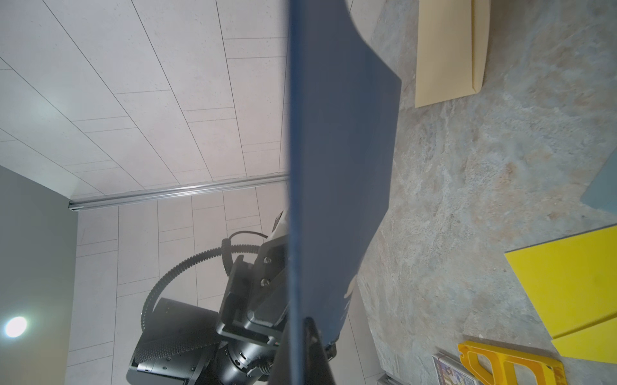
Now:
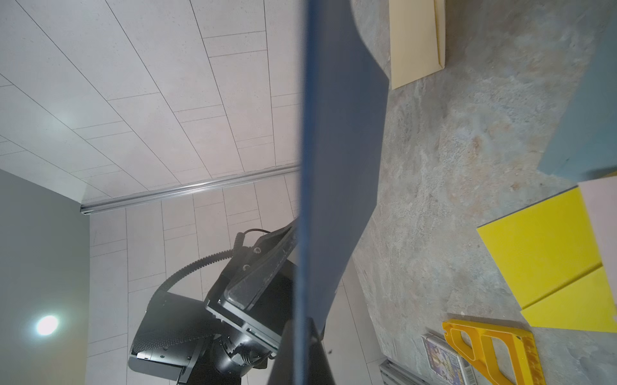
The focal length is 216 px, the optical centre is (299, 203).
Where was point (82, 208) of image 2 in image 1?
[70, 204]
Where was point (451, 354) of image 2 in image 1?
[467, 376]
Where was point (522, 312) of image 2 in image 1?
[552, 341]
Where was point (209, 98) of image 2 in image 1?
[221, 99]
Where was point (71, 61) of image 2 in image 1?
[80, 50]
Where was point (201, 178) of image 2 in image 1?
[201, 179]
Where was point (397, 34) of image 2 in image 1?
[426, 54]
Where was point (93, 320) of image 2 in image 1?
[76, 326]
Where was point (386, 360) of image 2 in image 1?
[384, 375]
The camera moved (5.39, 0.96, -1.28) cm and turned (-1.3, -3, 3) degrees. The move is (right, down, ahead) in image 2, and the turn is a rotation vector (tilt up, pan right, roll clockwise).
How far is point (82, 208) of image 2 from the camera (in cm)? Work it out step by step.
Match in image 1: (70, 204)
Lens distortion: small
Corrected for the turn = (70, 204) rotated by (1.3, 3, -3) degrees = (93, 210)
Parallax in x = 93 - 82 = 11 px
Pixels from centre = 93 - 299 = -206 px
Depth = (focal length × move right - pixels from centre × move ahead) / parallax = (216 × 5.39 - (-206) × (-1.28)) / 11 = (1164.24 - 263.68) / 11 = 900.56 / 11 = 81.9 cm
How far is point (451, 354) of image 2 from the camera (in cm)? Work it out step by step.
Match in image 1: (467, 376)
Lens distortion: small, but non-square pixels can throw off triangulation
Depth ≈ 35.1 cm
